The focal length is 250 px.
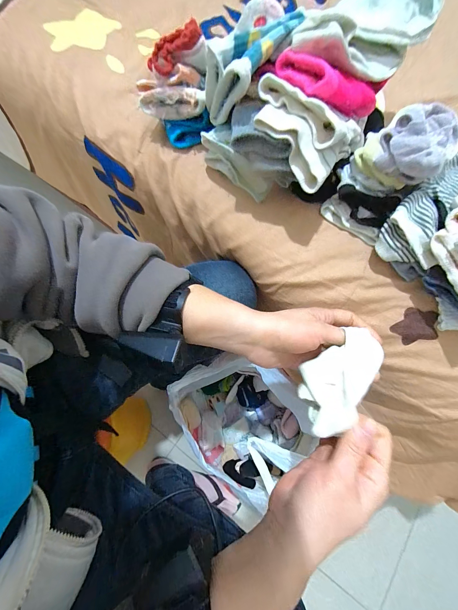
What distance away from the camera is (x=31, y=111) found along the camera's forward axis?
41.5cm

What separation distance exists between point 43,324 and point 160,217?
0.747ft

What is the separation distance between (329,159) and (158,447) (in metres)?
0.724

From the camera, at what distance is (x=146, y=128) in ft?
1.128

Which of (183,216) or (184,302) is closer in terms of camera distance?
(184,302)

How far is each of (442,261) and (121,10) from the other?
658 millimetres

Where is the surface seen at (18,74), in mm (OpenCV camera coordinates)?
(-329, -361, 390)

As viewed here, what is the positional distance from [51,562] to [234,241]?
37.7 centimetres

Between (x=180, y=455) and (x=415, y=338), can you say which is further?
(x=180, y=455)

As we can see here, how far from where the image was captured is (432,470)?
360 mm

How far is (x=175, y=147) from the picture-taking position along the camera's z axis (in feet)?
1.098

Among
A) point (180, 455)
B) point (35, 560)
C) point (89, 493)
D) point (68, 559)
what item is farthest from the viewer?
point (180, 455)

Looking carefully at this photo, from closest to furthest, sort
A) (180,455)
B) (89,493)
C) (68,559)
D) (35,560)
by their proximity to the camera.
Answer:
1. (35,560)
2. (68,559)
3. (89,493)
4. (180,455)

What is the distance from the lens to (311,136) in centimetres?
23.2

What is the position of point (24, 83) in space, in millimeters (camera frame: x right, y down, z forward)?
(-321, -347, 391)

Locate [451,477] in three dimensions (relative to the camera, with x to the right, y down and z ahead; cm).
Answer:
(31.1, 24.0, 34.8)

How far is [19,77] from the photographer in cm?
39.1

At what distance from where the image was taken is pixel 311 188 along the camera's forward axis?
25.0 cm

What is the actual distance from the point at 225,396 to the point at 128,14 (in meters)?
0.803

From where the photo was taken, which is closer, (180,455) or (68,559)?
(68,559)

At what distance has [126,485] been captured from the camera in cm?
36.6

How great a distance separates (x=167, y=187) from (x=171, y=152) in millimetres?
45

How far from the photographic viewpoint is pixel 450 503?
0.411 m
